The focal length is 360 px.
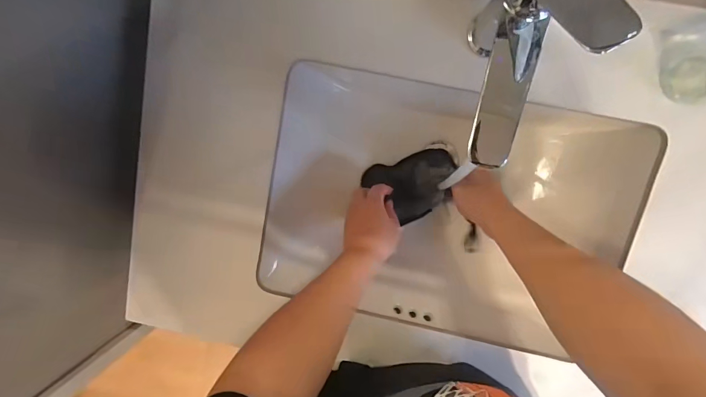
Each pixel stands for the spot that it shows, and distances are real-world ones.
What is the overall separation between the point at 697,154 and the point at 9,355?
80.0 centimetres

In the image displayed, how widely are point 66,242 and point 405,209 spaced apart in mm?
466

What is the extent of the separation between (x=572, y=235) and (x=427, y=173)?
218 mm

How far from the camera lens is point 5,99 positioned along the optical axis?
35.6 cm

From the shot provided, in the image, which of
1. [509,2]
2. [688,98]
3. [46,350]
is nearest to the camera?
[509,2]

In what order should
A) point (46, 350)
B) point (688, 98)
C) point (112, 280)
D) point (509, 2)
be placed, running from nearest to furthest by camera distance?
point (509, 2) < point (688, 98) < point (46, 350) < point (112, 280)

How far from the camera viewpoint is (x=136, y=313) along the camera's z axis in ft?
1.612

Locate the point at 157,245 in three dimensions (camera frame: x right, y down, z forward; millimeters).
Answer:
(-260, 62, 477)

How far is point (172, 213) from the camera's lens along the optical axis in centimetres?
47.9

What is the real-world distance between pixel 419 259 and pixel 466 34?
0.325 meters

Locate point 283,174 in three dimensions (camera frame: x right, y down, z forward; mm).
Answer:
(-97, -33, 502)

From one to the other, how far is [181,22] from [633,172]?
1.842 ft

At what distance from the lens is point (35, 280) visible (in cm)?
42.8

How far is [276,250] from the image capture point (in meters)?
0.500

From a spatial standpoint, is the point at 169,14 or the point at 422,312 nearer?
the point at 169,14

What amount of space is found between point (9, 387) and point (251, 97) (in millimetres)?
439

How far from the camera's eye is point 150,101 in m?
0.436

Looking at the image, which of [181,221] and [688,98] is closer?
[688,98]

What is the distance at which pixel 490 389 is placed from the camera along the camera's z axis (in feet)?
1.055

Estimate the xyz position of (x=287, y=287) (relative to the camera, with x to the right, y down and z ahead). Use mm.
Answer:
(-93, 127, 512)

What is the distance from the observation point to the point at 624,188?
0.441 m

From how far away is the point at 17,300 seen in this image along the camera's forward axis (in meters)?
0.406
